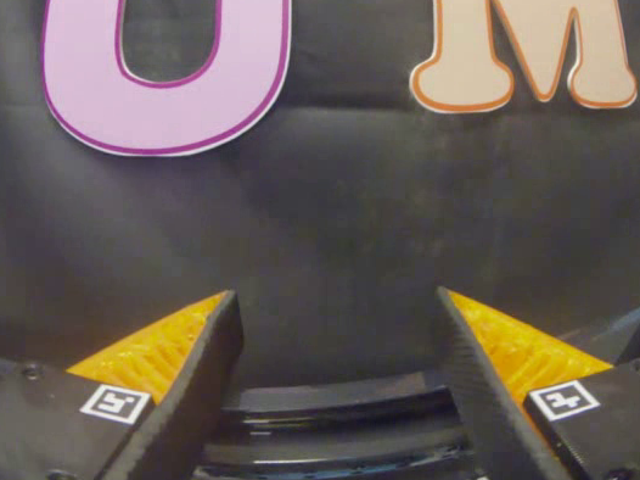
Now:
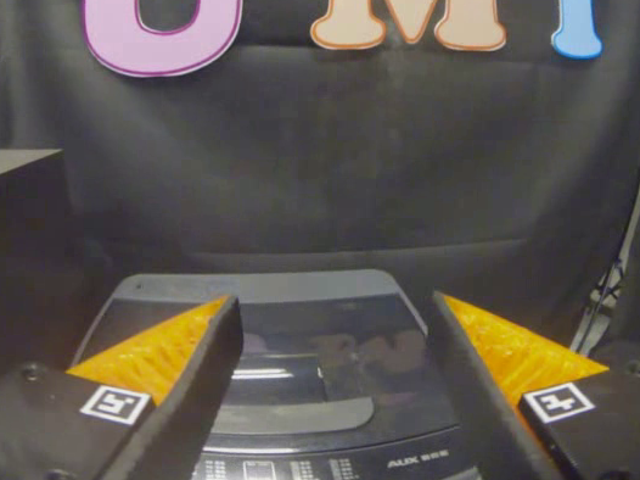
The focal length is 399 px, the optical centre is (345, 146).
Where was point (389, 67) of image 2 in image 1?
[513, 139]
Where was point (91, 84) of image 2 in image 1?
[48, 162]
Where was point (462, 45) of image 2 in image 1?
[598, 102]
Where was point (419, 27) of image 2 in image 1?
[552, 77]
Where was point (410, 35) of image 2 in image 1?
[542, 90]
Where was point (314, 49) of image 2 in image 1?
[408, 113]
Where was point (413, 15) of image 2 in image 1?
[543, 59]
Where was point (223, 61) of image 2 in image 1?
[260, 133]
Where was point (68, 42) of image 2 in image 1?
[20, 94]
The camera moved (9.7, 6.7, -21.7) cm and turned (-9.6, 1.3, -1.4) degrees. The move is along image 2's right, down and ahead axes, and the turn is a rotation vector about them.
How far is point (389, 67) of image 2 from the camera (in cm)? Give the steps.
Match in image 1: (513, 139)
Lens distortion: too large to triangulate
Depth ~ 59.2 cm
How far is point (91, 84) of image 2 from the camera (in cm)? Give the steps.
Match in image 1: (48, 162)
Lens distortion: too large to triangulate
Depth ~ 52.5 cm
